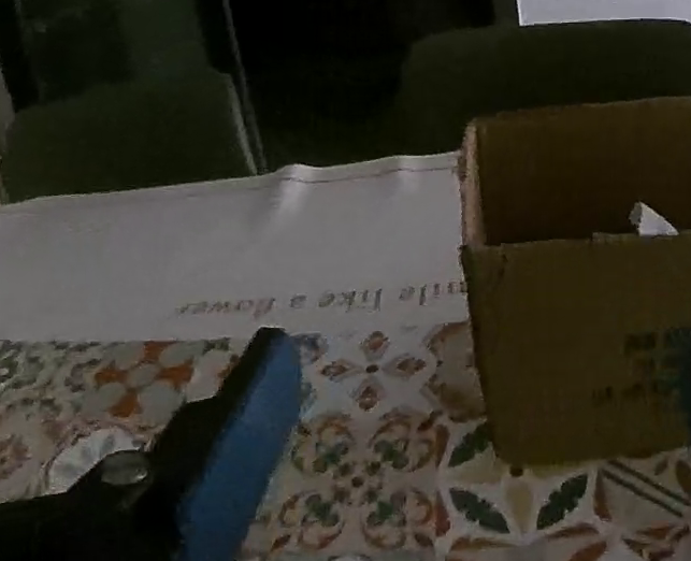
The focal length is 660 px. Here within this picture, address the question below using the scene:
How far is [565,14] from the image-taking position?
134.3cm

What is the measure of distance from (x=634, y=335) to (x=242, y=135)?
610mm

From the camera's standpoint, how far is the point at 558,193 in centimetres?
40.1

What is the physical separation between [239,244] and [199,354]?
0.517 ft

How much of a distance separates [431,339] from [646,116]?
0.21m

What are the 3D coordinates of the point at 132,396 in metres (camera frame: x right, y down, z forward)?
(-0.163, 0.090, 0.480)

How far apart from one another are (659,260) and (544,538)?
0.516ft

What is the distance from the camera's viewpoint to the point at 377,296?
1.710 feet

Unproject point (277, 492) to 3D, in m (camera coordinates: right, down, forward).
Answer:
(-0.044, 0.127, 0.382)

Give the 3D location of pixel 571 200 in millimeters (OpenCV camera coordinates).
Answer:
(143, -50, 401)

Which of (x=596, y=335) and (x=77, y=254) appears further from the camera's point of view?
(x=77, y=254)

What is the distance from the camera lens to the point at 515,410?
1.064ft

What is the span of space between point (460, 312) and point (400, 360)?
0.06 meters

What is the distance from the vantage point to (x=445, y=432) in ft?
1.28

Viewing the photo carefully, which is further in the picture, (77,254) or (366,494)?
(77,254)

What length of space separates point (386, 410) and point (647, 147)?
0.23m

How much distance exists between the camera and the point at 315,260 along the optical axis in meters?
0.58

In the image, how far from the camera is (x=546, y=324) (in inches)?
11.27

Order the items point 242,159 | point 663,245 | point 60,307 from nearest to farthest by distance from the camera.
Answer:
1. point 663,245
2. point 60,307
3. point 242,159

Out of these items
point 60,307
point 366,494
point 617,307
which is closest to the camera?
point 617,307

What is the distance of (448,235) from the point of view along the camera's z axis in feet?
1.87

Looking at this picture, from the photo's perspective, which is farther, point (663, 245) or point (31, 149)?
point (31, 149)

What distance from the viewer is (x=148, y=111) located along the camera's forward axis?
2.631 feet
